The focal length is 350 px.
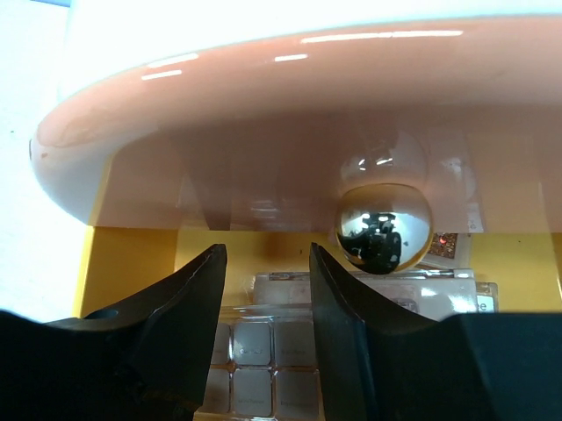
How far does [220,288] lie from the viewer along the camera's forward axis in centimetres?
14.1

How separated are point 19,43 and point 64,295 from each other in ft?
1.030

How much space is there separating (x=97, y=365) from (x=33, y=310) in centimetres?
32.8

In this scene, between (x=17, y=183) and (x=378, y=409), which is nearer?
(x=378, y=409)

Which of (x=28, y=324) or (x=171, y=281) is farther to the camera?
(x=171, y=281)

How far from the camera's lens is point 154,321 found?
0.071 m

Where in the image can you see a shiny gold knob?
(385, 226)

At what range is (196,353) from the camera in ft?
0.334

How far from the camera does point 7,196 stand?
34.6cm

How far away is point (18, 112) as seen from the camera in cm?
37.4

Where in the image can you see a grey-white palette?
(255,351)

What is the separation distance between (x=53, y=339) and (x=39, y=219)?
1.173 ft

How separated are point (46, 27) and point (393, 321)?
51.4 cm

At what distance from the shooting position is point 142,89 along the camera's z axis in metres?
0.068

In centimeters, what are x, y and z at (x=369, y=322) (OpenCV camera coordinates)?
(1.8, 2.2, 7.0)

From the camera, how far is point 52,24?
40.5 cm

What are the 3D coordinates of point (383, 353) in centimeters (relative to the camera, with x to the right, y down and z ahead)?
(1.5, 2.0, 5.0)

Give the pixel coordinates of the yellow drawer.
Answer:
[132, 262]

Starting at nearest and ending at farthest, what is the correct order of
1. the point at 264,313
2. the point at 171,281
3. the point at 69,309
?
1. the point at 171,281
2. the point at 264,313
3. the point at 69,309

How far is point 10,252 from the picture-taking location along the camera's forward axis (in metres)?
0.328
